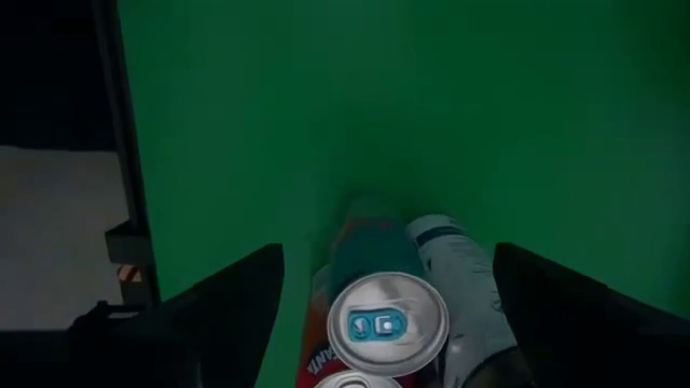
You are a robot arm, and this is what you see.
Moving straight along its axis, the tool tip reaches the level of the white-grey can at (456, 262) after 7 cm.
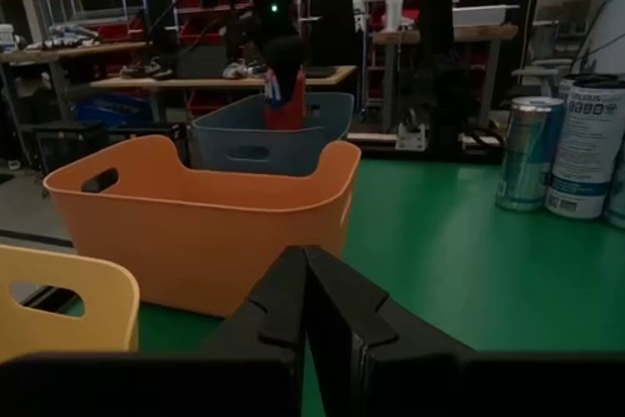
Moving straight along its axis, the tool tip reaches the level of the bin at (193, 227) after 20 cm.
